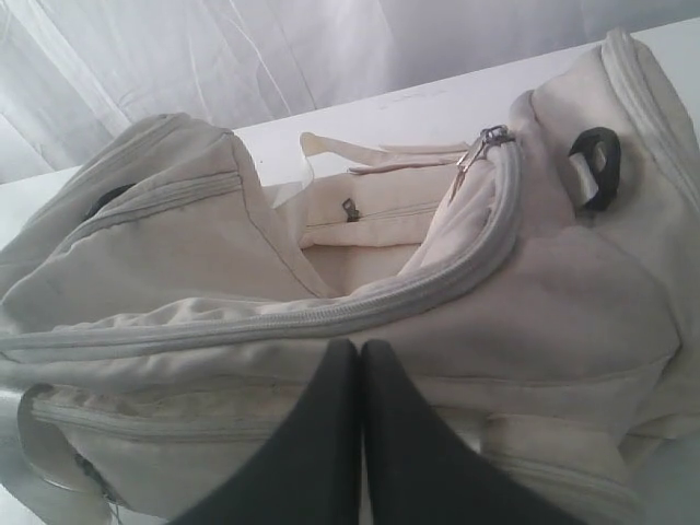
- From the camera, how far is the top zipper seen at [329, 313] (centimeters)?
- ~19.5 centimeters
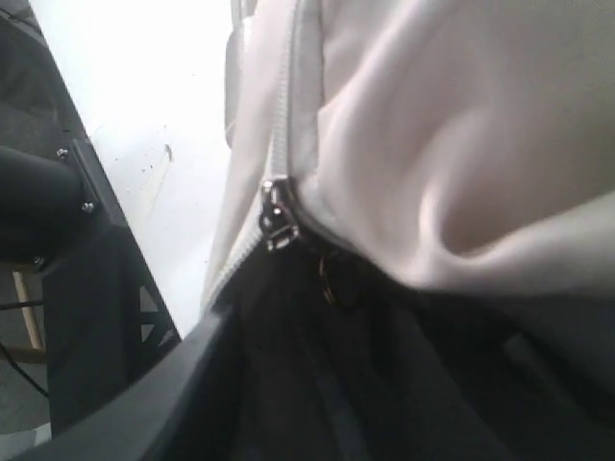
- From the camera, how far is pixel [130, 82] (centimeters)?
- ~47.6 centimeters
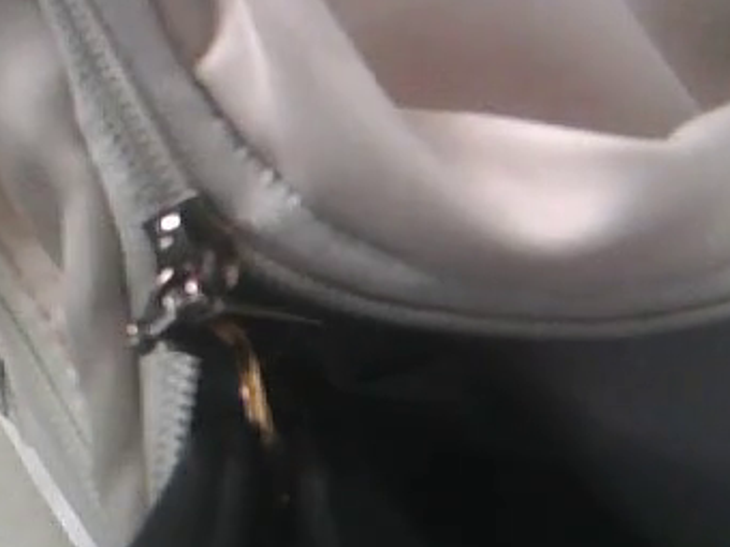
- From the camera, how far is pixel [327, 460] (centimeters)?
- ~10.6 centimeters
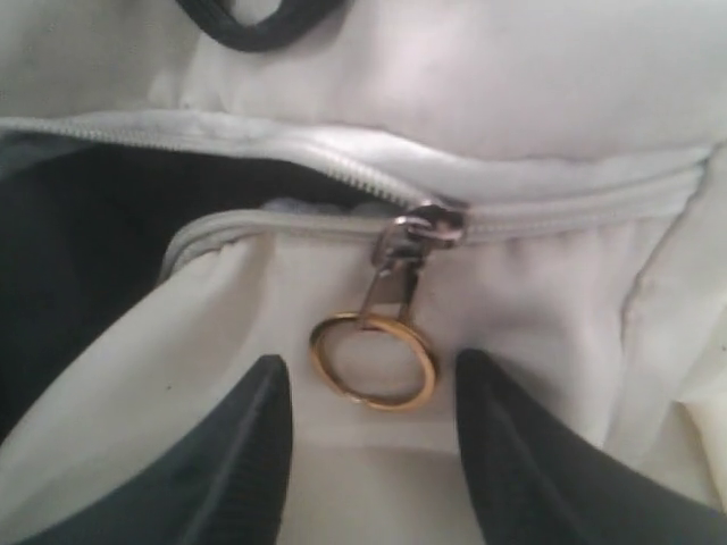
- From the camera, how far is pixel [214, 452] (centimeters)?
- ~8.1 centimeters
